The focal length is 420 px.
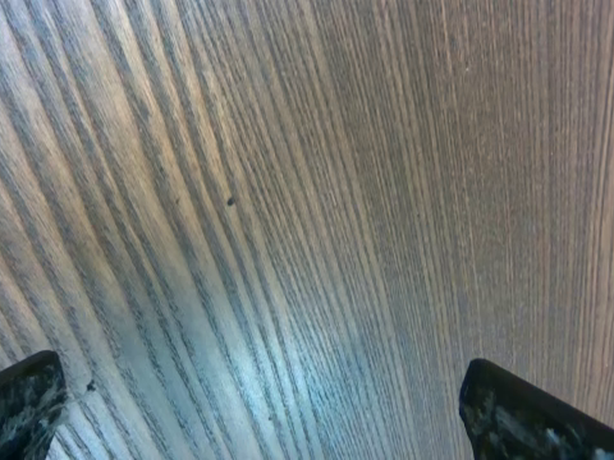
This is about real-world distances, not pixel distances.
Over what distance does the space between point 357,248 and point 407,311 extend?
0.034 m

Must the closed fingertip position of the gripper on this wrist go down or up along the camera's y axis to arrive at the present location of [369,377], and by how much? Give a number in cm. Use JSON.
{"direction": "down", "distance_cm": 2.0}

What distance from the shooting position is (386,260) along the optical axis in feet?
0.452

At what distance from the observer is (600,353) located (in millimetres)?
199

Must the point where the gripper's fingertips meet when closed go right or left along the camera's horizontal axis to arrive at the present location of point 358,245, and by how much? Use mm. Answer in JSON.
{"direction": "right", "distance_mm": 26}

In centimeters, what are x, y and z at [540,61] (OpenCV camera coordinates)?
(6.9, -5.0, 13.0)

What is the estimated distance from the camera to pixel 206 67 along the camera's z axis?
0.098m

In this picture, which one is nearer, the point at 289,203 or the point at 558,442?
the point at 558,442

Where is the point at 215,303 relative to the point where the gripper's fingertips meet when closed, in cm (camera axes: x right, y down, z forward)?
(-1.7, -1.2, 2.8)

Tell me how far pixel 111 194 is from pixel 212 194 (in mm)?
26

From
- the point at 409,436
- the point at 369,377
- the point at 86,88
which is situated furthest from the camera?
the point at 409,436

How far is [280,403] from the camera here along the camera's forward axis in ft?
0.477

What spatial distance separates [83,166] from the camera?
0.316ft

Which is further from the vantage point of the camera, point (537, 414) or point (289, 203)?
point (289, 203)

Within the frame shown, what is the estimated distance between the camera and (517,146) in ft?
0.455

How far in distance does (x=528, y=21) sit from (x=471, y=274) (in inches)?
3.19

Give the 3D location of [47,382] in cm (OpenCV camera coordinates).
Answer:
(-5.6, 3.3, 8.4)

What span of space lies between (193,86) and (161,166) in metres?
0.021

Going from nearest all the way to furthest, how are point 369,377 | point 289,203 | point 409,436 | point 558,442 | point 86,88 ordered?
point 558,442, point 86,88, point 289,203, point 369,377, point 409,436

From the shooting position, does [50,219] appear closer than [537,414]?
No

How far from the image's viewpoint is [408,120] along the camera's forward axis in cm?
12.2

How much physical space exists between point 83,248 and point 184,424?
7.1 cm

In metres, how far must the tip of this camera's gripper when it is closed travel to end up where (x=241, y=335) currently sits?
0.036

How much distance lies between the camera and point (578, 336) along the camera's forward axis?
18.9 cm

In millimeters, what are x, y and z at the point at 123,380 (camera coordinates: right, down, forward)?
(-56, 46, 121)

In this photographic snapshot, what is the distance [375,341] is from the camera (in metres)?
0.149

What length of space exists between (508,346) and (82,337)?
0.521 ft
